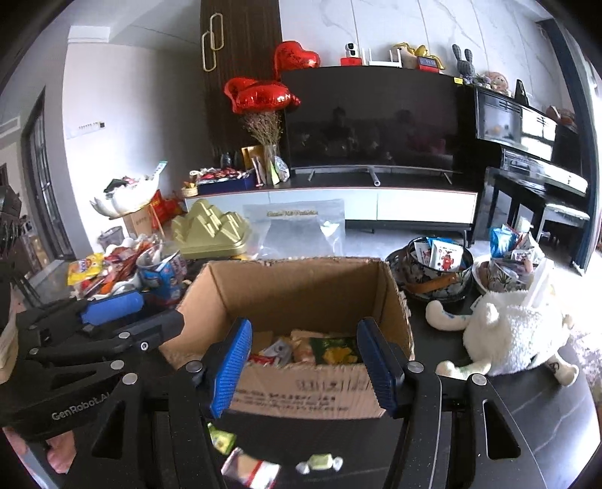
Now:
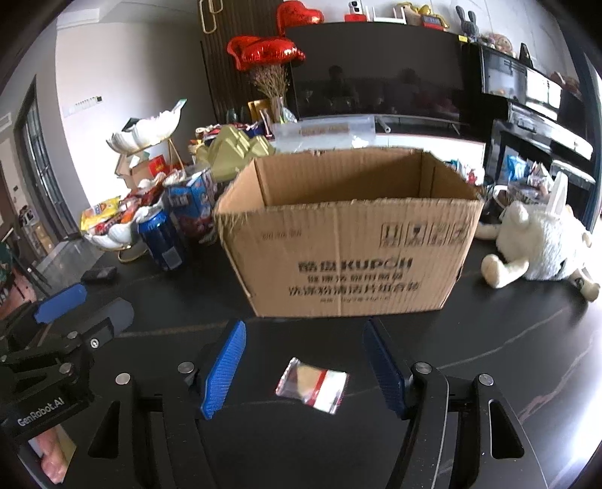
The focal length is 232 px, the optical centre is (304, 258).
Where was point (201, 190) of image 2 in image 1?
[170, 274]
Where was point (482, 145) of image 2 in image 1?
[474, 195]
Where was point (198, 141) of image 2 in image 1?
[191, 185]
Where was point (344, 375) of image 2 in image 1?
[277, 466]
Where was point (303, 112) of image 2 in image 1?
[296, 159]
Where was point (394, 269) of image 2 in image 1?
[319, 400]
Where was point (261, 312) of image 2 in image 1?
hidden
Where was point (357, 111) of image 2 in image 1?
[351, 158]
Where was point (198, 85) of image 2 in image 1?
[200, 119]
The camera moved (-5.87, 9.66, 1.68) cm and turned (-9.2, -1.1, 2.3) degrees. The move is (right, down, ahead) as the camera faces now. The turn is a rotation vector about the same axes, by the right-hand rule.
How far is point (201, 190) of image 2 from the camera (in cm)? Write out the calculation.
Same point in image 1: (170, 274)
Lens distortion: too large to triangulate
Estimated depth: about 35.7 cm
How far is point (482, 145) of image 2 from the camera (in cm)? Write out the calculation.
Same point in image 1: (474, 195)
Lens distortion: too large to triangulate
Estimated depth: about 98.6 cm
